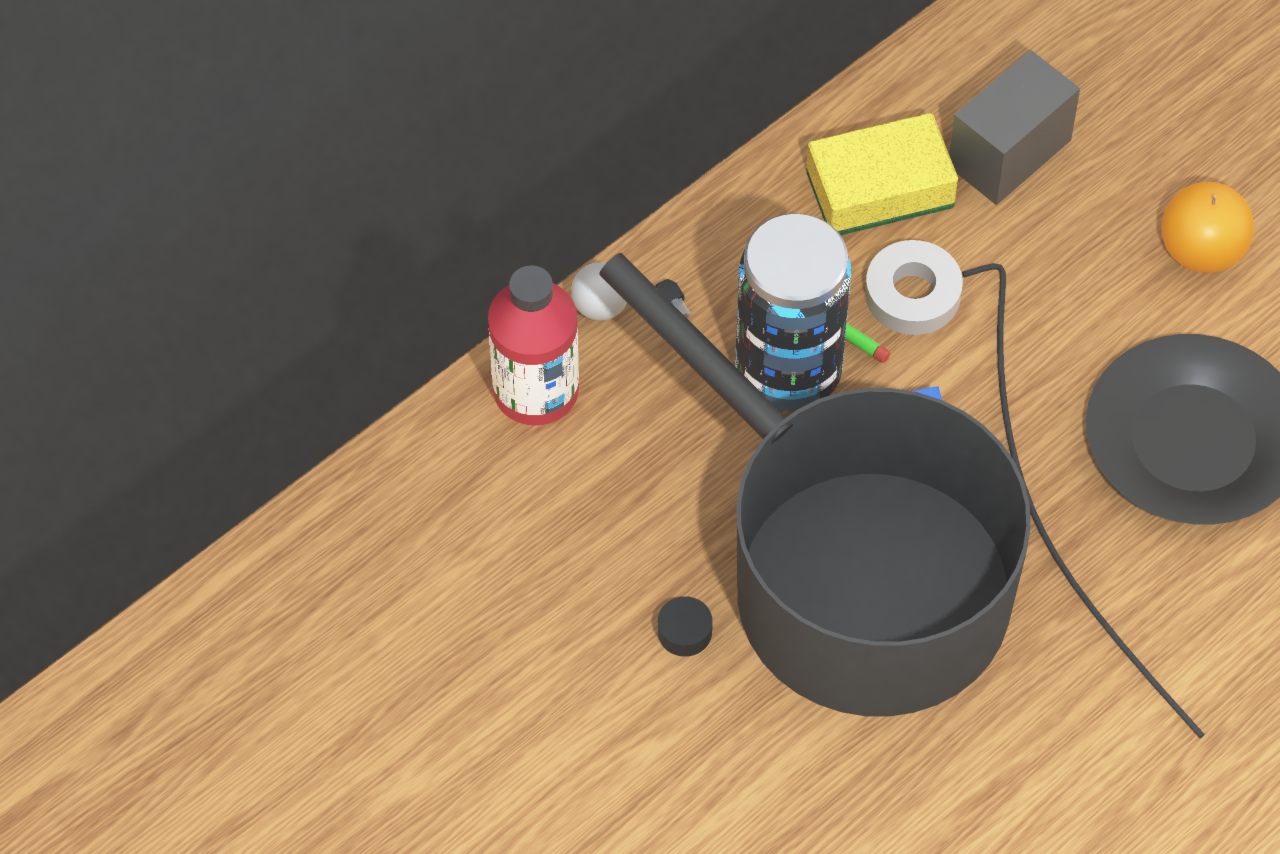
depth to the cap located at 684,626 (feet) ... 8
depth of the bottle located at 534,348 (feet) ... 9
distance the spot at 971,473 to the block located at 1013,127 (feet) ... 1
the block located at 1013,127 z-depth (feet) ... 9
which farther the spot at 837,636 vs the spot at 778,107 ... spot at 778,107
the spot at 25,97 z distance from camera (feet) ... 9
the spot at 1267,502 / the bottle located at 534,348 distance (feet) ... 2
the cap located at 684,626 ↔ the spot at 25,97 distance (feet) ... 2
